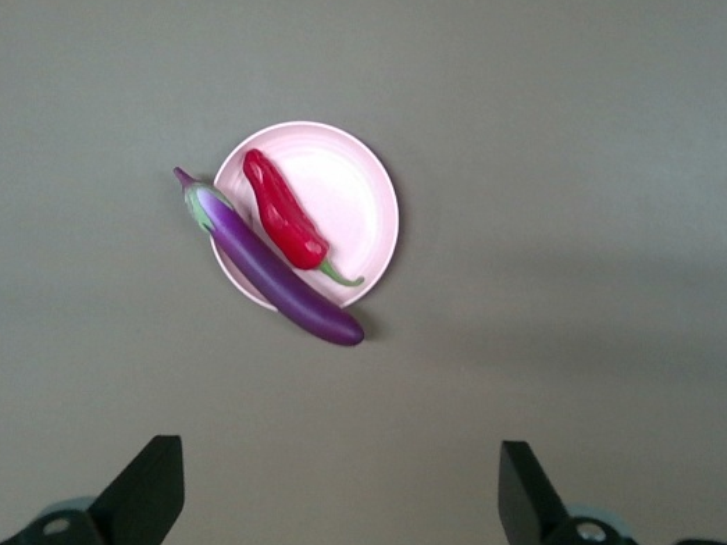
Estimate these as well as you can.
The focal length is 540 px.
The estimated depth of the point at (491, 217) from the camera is 561 mm.
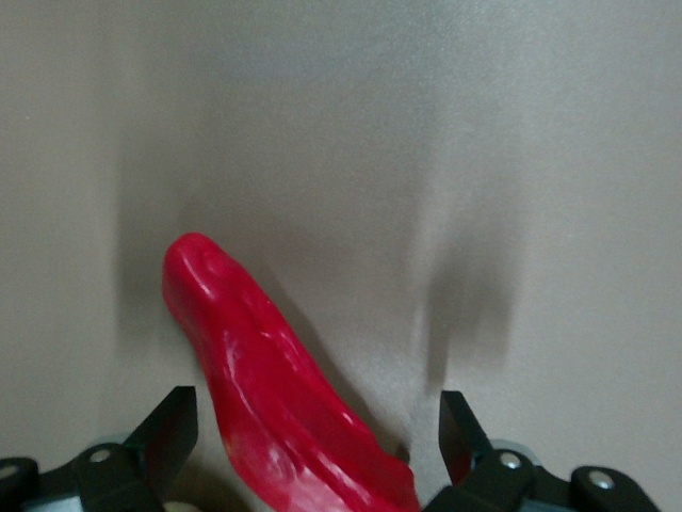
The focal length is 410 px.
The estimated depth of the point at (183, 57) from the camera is 149 mm.
